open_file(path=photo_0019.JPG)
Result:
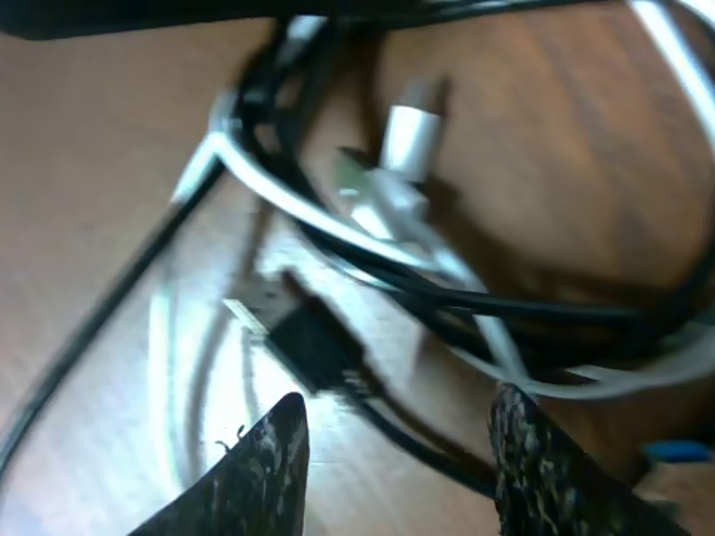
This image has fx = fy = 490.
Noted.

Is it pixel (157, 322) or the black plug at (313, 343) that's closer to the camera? The black plug at (313, 343).
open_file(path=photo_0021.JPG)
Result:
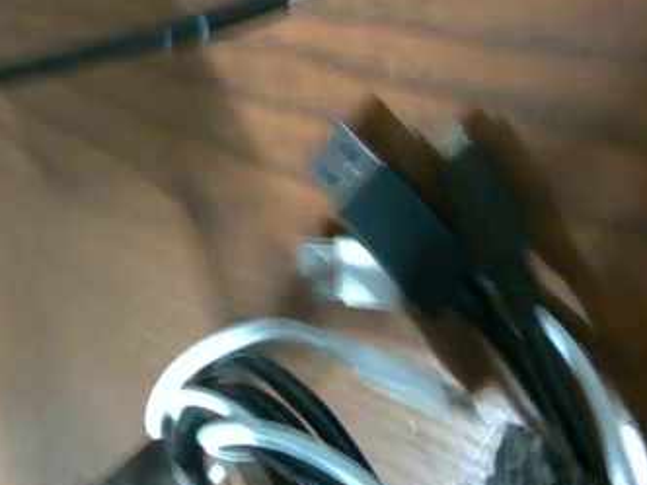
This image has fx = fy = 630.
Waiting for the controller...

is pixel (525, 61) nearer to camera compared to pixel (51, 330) Yes.
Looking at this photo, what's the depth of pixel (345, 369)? 14.5 centimetres.
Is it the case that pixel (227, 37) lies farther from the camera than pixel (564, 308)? Yes.
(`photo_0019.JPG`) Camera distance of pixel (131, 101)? 14.4 centimetres.
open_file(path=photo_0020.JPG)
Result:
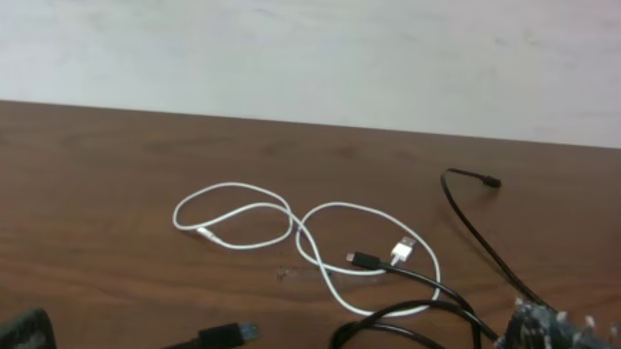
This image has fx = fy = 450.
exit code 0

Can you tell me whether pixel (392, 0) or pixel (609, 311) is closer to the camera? Pixel (609, 311).
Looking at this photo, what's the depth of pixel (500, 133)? 63.2 centimetres.
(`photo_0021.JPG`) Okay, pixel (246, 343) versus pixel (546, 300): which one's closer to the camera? Pixel (546, 300).
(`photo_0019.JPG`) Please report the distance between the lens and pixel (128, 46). 14.3 centimetres.
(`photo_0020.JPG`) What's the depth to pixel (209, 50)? 55.5 centimetres.
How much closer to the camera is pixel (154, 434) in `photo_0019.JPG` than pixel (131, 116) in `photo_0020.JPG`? 41.9 centimetres.
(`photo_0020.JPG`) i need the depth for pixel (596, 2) 55.5 centimetres.
